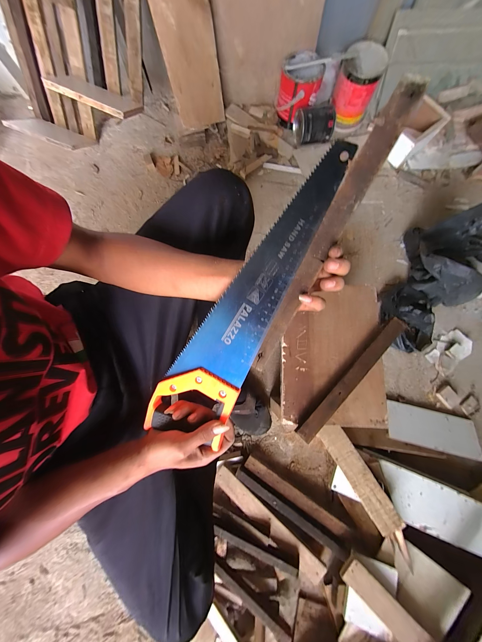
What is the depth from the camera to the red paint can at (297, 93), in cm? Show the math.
Edge pixels: (308, 50), (288, 127)
Actual span across the line of sight ≈ 29.5 cm
Span in pixels = √((308 − 288)² + (127 − 50)²) = 80 px
Focal length ≈ 220 px
Depth = focal length × actual span / span in pixels = 220 × 29.5 / 80 = 81.1 cm
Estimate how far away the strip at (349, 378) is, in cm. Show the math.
Edge pixels: (398, 320), (300, 437)
Actual span across the line of sight ≈ 32.3 cm
Span in pixels = √((398 − 300)² + (437 − 320)²) = 153 px
Depth = focal length × actual span / span in pixels = 220 × 32.3 / 153 = 46.4 cm
